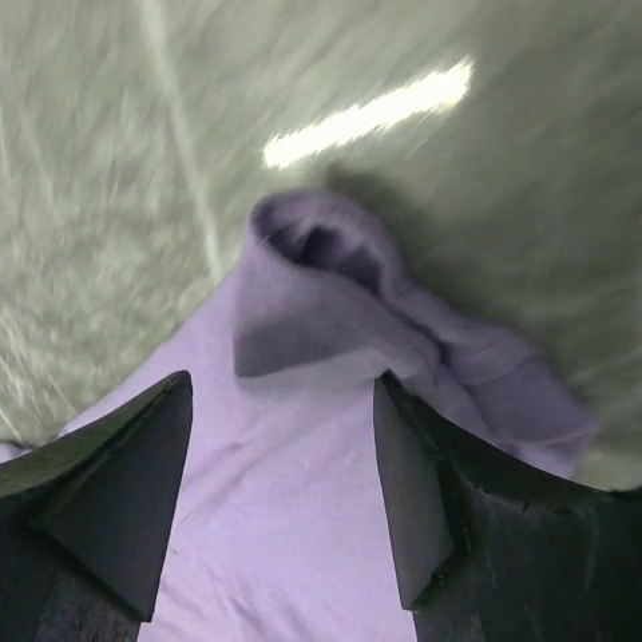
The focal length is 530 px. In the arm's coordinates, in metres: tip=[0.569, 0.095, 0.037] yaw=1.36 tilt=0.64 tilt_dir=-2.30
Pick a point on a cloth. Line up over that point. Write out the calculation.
Cloth: pixel (278, 554)
Going straight down, the gripper lands at: (292, 372)
Offset right in the picture ≈ -0.013 m
Offset up in the picture ≈ -0.108 m
Picture right, in the arm's axes = (cos(yaw), sin(yaw)) = (cos(1.36), sin(1.36)) = (0.209, 0.978)
Picture up, in the arm's axes = (-sin(yaw), cos(yaw)) = (-0.978, 0.209)
Move = offset right × picture right + offset up × picture up = -0.013 × (0.209, 0.978) + (-0.108) × (-0.978, 0.209) = (0.103, -0.035) m
Goal = tip + move = (0.569, 0.095) + (0.103, -0.035) = (0.672, 0.060) m
Length of the move = √(0.103² + (-0.035)²) = 0.109 m
Lined up before the move (within 0.02 m)? 0.109 ≥ 0.02, so no
